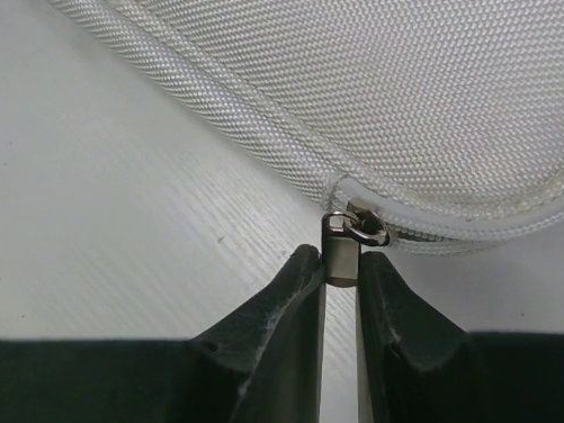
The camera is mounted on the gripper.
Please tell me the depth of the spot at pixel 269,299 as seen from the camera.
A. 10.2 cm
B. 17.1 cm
A.
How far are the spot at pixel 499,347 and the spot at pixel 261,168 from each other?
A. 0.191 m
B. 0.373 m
A.
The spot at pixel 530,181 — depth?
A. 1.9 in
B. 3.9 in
B.
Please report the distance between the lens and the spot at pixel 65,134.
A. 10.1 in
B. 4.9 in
A.
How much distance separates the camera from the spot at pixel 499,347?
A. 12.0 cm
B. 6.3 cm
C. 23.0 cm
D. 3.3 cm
D.
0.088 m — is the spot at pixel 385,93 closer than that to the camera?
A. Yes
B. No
B.
